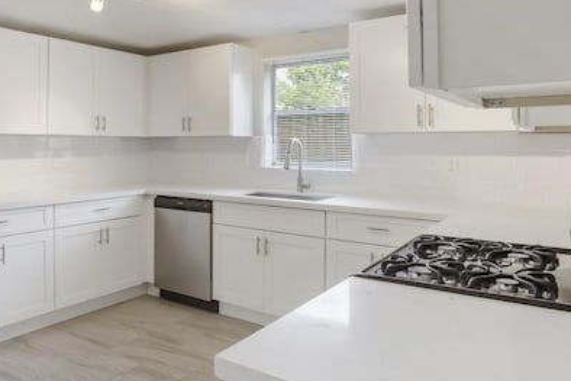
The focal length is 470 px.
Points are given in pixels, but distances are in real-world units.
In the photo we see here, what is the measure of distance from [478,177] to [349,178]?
892 mm

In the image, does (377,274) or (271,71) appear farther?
(271,71)

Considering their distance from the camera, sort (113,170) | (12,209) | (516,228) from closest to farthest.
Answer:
(516,228)
(12,209)
(113,170)

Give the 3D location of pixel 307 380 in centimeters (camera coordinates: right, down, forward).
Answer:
(3, 29, 77)

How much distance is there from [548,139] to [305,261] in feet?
5.47

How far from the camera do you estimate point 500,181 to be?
10.8 ft

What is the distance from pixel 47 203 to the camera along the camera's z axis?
3163 mm

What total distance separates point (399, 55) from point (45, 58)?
2609 mm

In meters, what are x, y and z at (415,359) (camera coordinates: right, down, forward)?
(0.21, 0.28, 0.87)

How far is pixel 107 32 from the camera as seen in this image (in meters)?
3.72

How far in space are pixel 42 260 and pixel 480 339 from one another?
304cm

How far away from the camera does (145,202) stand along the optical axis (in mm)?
4004

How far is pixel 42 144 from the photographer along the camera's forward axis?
3767 mm

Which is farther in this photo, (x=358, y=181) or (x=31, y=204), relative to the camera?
(x=358, y=181)

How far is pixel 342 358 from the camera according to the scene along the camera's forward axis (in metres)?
0.86

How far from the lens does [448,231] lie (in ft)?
6.98

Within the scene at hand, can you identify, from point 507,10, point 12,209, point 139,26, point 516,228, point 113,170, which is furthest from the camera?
point 113,170

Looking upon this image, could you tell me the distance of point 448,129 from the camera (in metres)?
3.16

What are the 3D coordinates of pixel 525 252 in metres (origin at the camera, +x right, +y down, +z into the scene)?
(0.77, 0.20, 1.70)

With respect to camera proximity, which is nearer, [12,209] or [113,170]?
[12,209]

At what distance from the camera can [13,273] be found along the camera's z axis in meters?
3.01

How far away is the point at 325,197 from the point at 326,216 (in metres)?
0.39

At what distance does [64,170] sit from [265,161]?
1.79 metres
